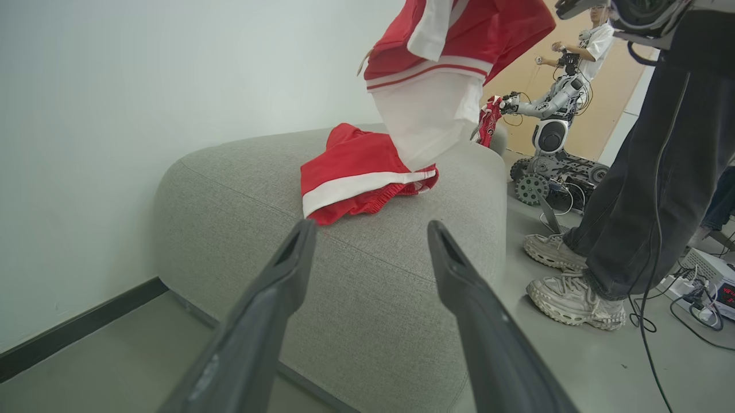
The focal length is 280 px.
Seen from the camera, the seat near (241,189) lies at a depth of 38.5 centimetres.
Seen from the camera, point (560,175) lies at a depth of 169.3 centimetres.
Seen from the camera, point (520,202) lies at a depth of 168.1 centimetres.
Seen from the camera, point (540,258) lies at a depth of 107.0 centimetres.
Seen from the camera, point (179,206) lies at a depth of 40.2 centimetres.
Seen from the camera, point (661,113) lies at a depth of 56.1 centimetres.
